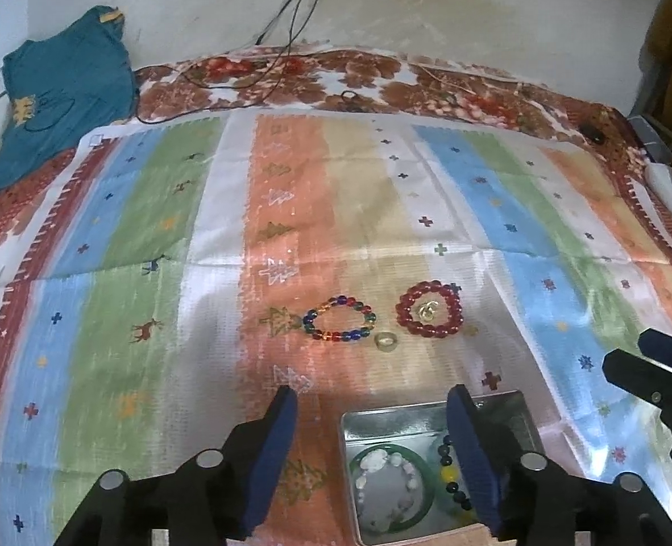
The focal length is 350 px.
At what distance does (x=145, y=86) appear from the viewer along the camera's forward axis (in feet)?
2.321

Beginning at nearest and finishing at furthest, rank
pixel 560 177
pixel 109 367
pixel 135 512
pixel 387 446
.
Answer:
pixel 135 512, pixel 387 446, pixel 109 367, pixel 560 177

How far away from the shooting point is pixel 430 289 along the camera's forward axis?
37.1 cm

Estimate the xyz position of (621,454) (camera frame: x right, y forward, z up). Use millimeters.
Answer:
(298, 238, -186)

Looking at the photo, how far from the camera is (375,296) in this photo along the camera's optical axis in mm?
363

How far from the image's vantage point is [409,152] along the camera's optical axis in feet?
1.931

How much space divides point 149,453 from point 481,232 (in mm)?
462

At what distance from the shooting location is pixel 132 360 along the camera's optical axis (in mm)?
283

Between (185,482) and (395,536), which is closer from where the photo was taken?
(185,482)

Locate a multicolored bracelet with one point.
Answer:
(343,320)

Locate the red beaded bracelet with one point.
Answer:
[431,310]

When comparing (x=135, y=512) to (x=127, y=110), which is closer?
(x=135, y=512)

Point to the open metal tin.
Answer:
(365, 536)

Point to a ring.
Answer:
[385,341]

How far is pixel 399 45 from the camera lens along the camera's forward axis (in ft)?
2.776

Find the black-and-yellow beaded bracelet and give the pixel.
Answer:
(451,479)

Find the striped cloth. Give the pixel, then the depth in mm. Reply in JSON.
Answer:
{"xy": [138, 274], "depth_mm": 351}

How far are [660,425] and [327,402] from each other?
408 millimetres

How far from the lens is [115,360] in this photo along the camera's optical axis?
281 mm

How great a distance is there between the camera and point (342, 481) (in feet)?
0.759

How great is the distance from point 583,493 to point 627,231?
74.8 cm

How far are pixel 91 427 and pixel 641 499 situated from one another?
1.159 ft

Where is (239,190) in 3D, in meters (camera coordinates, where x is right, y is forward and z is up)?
(-0.136, 0.467, 0.117)
